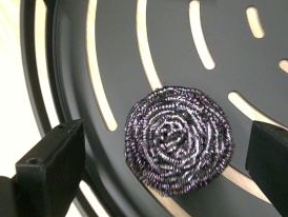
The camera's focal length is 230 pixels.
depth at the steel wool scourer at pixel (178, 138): 11.4 cm
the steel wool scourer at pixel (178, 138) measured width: 5.7 cm
